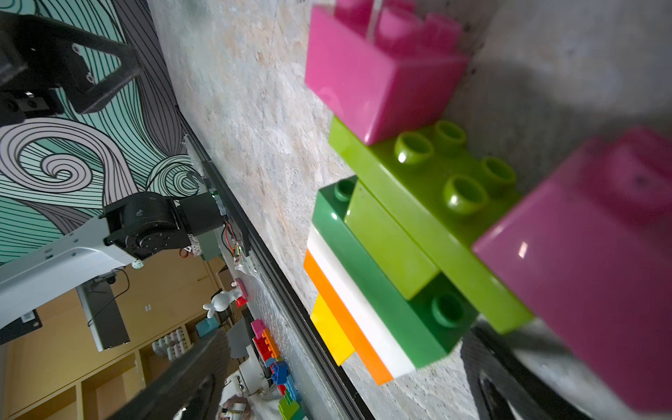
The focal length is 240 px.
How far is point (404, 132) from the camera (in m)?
0.061
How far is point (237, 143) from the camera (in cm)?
25.9
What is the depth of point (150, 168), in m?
0.659
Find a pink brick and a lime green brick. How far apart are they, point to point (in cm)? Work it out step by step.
Pink brick: pixel (386, 67), depth: about 5.1 cm
Lime green brick: pixel (446, 194), depth: about 5.4 cm
Difference in the image plane: about 2.9 cm
Depth difference = 5.4 - 5.1 = 0.3 cm
Straight-line distance = sqrt(difference in the image plane^2 + depth difference^2) = sqrt(2.9^2 + 0.3^2) = 2.9 cm
